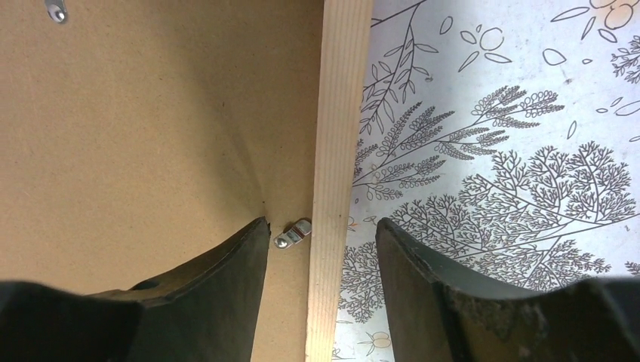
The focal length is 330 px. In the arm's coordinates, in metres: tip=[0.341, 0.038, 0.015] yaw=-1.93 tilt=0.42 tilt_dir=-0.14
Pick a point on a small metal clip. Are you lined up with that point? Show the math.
Small metal clip: at (292, 237)
Going straight down, the gripper lands at: (321, 223)
Error right in the image ~ -0.015 m
Error up in the image ~ -0.010 m
Image right, in the arm's axes = (cos(yaw), sin(yaw)) = (cos(-1.93), sin(-1.93)) = (-0.352, -0.936)
Image up, in the arm's axes = (-sin(yaw), cos(yaw)) = (0.936, -0.352)
Move = error right * image right + error up * image up = -0.015 * (-0.352, -0.936) + (-0.010) * (0.936, -0.352) = (-0.004, 0.018) m
New position = tip + move = (0.341, 0.038) + (-0.004, 0.018) = (0.337, 0.056) m
Distance to move = sqrt((-0.004)**2 + 0.018**2) = 0.018 m
Lined up (within 0.02 m)? 0.018 < 0.02, so yes
